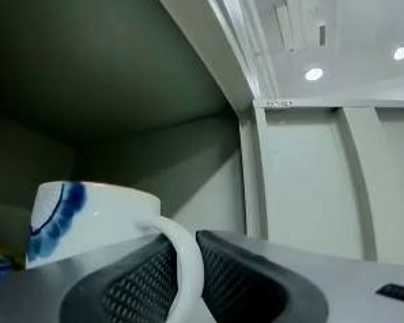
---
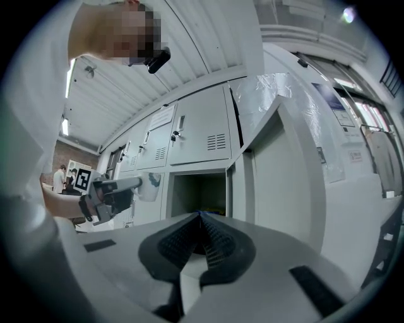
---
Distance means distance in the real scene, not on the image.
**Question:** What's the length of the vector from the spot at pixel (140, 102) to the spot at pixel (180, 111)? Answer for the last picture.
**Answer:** 70 in

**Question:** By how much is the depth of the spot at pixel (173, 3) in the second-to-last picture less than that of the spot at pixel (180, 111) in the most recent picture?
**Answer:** 16 in

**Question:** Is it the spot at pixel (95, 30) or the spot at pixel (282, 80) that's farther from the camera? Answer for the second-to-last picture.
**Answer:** The spot at pixel (282, 80)

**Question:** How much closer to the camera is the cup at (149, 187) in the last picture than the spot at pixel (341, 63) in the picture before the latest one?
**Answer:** 173 in

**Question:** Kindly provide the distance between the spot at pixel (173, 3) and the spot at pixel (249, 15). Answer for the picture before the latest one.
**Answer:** 185 in

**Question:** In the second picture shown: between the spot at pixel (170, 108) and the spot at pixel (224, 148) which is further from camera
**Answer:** The spot at pixel (170, 108)

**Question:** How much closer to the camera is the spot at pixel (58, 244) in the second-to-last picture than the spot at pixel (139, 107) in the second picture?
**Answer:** 60 in

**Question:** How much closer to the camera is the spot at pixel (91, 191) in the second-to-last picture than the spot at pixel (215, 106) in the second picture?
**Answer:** 12 in

